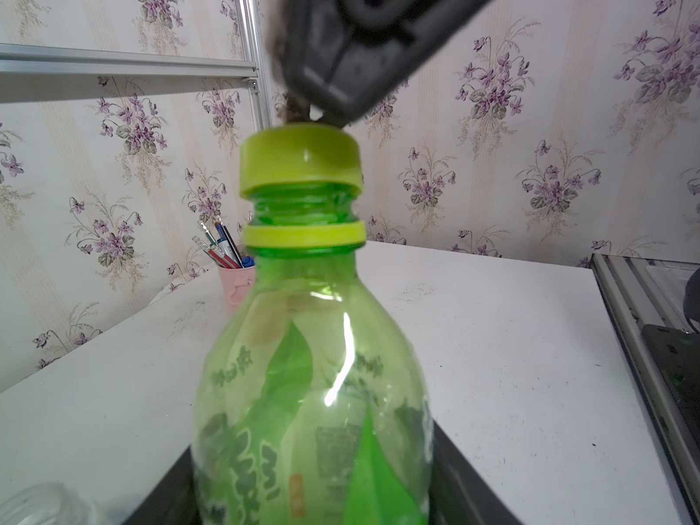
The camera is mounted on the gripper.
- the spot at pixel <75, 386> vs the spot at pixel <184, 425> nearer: the spot at pixel <184, 425>
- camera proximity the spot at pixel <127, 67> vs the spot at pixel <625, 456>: the spot at pixel <625, 456>
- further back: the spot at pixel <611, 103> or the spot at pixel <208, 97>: the spot at pixel <208, 97>
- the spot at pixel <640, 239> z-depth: 22.7 inches
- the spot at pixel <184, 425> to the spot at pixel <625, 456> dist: 16.8 inches
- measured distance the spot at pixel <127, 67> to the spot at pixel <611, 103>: 31.5 inches
